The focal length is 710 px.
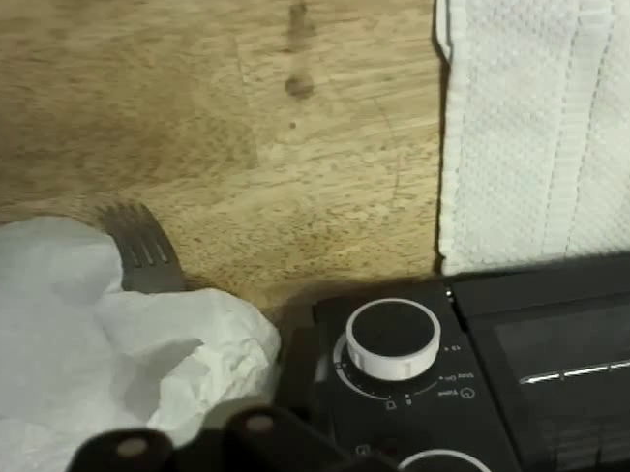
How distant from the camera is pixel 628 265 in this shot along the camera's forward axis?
368 mm

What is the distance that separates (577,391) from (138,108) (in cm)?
23.3

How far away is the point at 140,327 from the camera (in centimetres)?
34.8

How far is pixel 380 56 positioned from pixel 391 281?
4.86 inches

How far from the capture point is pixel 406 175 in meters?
0.36

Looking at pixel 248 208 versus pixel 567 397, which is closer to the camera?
pixel 567 397

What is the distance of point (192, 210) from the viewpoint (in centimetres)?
35.6

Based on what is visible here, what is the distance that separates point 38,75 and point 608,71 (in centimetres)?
26.0

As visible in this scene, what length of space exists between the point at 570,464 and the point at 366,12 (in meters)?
0.21

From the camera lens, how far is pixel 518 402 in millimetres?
301

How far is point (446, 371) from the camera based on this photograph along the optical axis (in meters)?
0.31

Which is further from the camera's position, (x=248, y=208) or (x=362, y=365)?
(x=248, y=208)

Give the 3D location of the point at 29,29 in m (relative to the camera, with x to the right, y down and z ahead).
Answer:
(-0.115, -0.084, 0.306)

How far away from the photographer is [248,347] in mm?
366

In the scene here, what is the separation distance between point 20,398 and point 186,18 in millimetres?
186

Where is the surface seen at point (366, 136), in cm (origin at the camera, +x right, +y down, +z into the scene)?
(2.5, -4.8, 34.6)

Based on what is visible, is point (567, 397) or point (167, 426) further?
point (167, 426)

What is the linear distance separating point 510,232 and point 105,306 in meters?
0.21

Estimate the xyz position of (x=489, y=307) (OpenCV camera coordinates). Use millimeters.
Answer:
(87, 36, 348)

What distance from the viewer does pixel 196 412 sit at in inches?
13.76

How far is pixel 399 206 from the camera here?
366 mm
